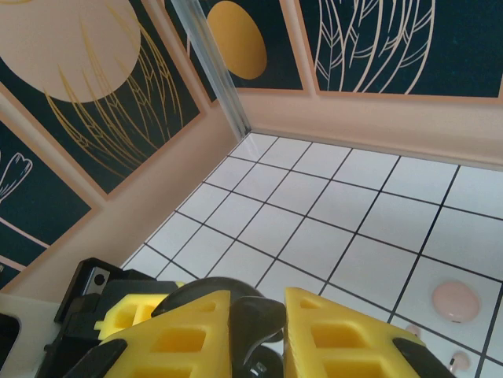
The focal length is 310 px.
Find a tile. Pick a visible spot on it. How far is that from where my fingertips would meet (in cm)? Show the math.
Where the fingertips would meet: pixel (258, 307), depth ≈ 9.3 cm
Tile: pixel (398, 220), depth ≈ 50.4 cm
Forward = object depth - fingertip depth = 50.4 - 9.3 = 41.1 cm
Right of the fingertips ≈ 23.9 cm
Down from the fingertips ≈ 1.2 cm
Total distance = √(forward² + right² + down²) = √(41.1² + 23.9² + 1.2²) = 47.6 cm
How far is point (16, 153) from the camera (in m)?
0.54
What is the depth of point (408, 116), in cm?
57.2
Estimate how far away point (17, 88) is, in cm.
52.3
